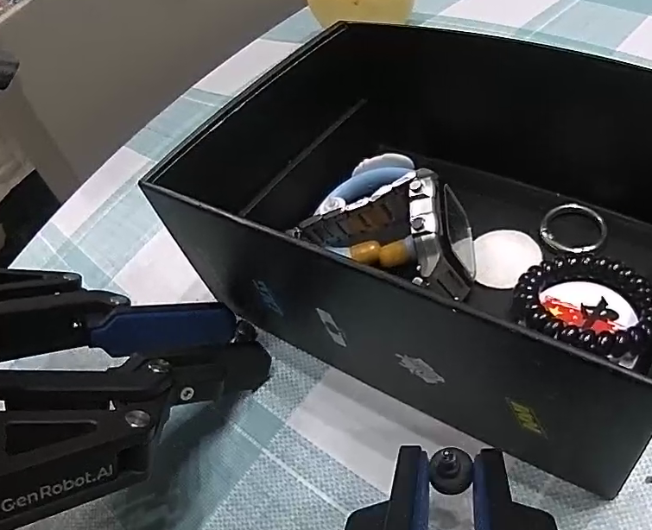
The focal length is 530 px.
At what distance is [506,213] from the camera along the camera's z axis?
0.213 m

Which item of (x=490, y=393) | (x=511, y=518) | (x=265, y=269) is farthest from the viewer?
(x=265, y=269)

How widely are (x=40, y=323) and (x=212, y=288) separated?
0.235 ft

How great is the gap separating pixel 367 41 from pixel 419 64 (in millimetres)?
26

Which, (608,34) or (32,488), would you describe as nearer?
(32,488)

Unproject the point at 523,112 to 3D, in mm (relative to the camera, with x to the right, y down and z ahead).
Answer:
(75, -62, 194)

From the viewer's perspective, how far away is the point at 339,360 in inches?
7.11

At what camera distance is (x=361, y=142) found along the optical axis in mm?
256

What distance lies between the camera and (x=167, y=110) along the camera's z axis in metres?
0.388

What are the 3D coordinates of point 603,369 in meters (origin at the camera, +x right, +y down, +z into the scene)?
(0.052, 0.019, 0.089)

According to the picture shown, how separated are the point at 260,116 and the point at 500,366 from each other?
0.142 meters

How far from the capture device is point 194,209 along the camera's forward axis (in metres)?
0.159

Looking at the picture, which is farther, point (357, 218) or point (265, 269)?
point (357, 218)

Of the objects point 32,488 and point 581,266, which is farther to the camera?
point 581,266

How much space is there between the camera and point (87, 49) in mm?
381

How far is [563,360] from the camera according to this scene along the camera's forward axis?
0.095 m

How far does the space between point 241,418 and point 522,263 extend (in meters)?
0.121

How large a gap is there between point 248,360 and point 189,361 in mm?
24

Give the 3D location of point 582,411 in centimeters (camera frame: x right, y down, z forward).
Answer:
(5.6, 3.2, 10.4)

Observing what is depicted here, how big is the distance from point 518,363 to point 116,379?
111mm

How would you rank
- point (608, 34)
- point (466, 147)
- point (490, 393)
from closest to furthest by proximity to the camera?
point (490, 393) < point (466, 147) < point (608, 34)

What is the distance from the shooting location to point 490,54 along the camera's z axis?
0.185 m

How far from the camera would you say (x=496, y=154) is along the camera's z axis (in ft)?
0.721
